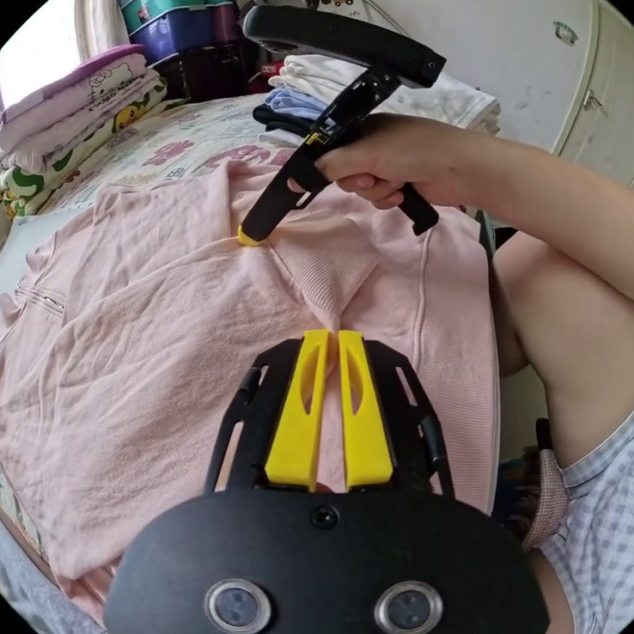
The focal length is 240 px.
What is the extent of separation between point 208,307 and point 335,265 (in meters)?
0.147

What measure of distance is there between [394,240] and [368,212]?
0.214 feet

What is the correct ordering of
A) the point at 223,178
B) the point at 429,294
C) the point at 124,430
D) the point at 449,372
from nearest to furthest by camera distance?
the point at 124,430 < the point at 449,372 < the point at 429,294 < the point at 223,178

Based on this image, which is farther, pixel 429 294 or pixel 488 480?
pixel 429 294

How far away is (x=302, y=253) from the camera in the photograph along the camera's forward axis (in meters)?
0.270

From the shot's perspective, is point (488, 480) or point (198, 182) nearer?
point (488, 480)

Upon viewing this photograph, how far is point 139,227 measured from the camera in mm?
380

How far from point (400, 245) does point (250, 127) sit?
737 mm

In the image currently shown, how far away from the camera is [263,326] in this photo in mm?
241

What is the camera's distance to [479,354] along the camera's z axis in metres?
0.234

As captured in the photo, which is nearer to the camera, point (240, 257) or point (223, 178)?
point (240, 257)

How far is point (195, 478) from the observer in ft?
0.475

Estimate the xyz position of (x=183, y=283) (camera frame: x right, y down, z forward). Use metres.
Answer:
(-0.163, -0.042, 0.269)

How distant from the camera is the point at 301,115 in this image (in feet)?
1.575

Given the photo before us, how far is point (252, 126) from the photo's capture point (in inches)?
26.46

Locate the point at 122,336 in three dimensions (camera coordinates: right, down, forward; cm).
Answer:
(-23.4, 2.0, 23.6)

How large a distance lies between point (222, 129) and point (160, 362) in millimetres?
894

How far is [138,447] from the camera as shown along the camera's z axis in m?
0.149

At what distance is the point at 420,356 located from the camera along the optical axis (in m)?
0.228

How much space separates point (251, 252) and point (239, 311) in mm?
79

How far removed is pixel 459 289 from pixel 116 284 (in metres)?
0.493

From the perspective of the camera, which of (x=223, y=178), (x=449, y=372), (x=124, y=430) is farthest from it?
(x=223, y=178)

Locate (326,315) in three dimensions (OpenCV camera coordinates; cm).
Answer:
(0.9, -0.1, 23.7)
